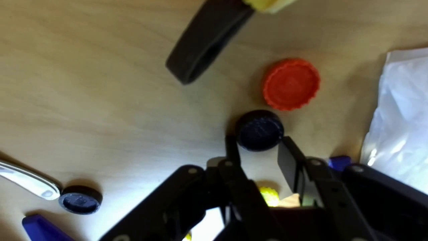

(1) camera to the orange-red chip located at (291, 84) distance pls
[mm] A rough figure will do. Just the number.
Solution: 139
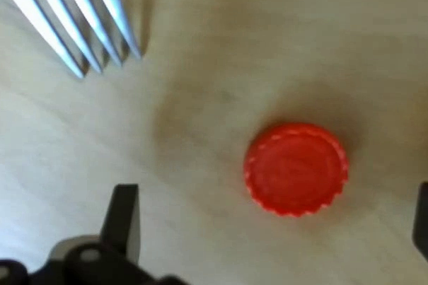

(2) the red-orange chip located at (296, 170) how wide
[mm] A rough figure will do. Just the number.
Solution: 33
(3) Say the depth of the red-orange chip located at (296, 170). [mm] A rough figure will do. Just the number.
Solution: 163
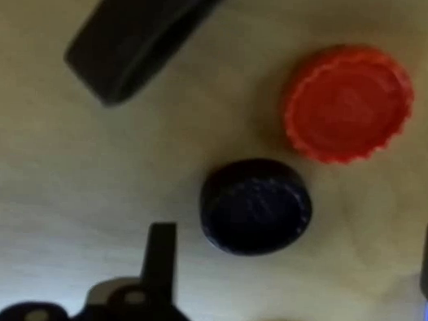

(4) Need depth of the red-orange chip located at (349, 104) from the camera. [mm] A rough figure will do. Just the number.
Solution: 147
